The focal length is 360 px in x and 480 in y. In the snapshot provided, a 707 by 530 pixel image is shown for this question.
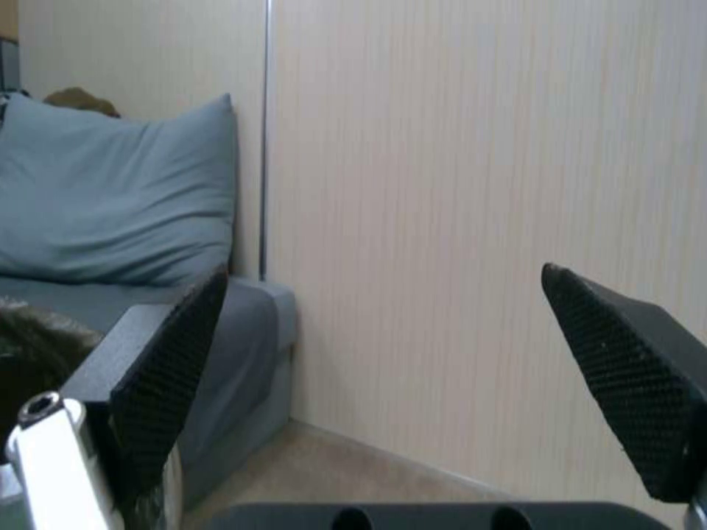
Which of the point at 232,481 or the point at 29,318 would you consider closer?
the point at 29,318

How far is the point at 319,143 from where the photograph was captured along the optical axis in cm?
87.4

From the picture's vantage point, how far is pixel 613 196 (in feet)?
2.035

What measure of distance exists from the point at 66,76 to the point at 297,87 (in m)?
1.036

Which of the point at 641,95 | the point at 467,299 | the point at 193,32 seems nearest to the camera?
the point at 641,95

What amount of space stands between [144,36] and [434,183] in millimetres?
978

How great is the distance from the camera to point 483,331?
746 mm

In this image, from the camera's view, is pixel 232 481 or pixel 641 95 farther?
pixel 232 481

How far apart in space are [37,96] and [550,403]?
76.06 inches

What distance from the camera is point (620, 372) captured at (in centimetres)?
8.5

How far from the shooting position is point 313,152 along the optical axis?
0.883m

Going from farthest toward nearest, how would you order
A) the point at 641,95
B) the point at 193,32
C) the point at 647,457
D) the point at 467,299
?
the point at 193,32 → the point at 467,299 → the point at 641,95 → the point at 647,457

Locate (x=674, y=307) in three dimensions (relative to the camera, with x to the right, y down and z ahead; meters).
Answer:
(0.534, 0.049, 0.600)

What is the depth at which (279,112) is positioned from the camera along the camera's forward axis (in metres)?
0.916

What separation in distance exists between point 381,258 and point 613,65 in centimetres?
50.0

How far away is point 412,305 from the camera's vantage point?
2.657 ft

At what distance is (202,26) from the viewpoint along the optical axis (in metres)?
0.998

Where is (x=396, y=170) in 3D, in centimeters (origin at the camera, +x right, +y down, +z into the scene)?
(9.1, -16.1, 79.4)

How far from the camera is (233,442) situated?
766 mm

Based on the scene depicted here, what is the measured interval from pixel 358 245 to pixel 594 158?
0.482m

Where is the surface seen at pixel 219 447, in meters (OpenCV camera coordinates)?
(-0.274, 0.274, 0.726)

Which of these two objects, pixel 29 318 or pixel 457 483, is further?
pixel 457 483

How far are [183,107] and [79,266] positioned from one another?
0.460 metres
